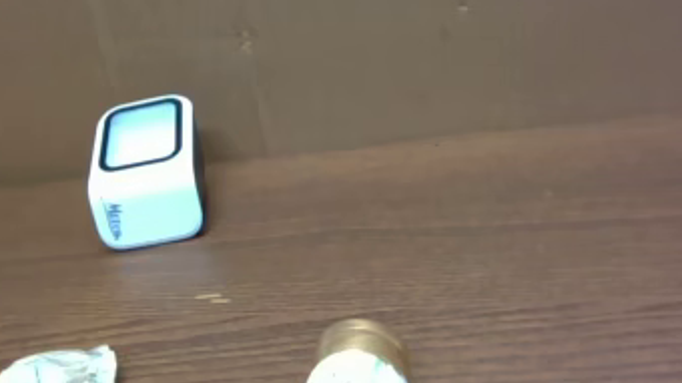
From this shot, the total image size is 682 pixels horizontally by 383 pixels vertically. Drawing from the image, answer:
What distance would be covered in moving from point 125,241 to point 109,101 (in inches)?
7.85

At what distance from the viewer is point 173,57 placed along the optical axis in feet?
2.04

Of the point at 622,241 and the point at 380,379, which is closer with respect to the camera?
the point at 380,379

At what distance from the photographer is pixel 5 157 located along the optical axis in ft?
2.30

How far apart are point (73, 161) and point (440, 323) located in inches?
18.70

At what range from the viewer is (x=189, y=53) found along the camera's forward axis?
61.9cm

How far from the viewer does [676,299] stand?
1.294 feet

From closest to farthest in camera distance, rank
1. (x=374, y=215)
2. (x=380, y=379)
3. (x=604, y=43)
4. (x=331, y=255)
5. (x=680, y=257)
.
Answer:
(x=380, y=379) → (x=680, y=257) → (x=331, y=255) → (x=374, y=215) → (x=604, y=43)

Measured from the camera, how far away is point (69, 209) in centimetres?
61.6

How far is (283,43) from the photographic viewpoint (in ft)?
1.99

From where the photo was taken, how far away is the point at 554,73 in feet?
1.97

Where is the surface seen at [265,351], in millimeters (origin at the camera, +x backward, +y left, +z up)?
(-392, 46, -97)

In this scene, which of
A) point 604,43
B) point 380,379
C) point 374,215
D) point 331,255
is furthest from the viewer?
point 604,43

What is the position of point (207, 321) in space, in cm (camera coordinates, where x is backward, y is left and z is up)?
(-42.6, 8.9, -8.7)

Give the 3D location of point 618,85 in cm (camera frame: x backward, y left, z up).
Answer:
(-60.2, -23.0, 9.1)

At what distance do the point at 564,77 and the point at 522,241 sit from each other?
0.670ft

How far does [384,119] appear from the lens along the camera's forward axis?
0.63 m

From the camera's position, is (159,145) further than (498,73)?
No

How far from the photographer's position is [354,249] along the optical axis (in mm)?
482

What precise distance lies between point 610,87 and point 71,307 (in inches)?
19.01

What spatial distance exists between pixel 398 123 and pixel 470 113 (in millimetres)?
65

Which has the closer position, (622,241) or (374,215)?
(622,241)

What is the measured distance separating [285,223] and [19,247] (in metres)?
0.25
